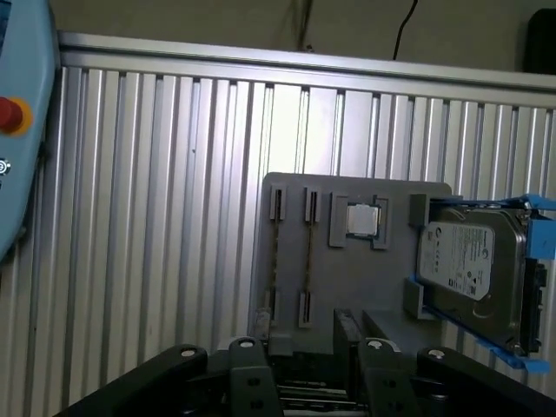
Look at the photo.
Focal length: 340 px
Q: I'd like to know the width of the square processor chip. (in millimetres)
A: 33 mm.
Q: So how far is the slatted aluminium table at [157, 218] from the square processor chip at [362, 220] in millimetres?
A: 220 mm.
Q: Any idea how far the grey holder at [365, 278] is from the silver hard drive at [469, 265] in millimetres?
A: 115 mm.
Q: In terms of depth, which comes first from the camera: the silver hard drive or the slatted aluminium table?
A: The silver hard drive.
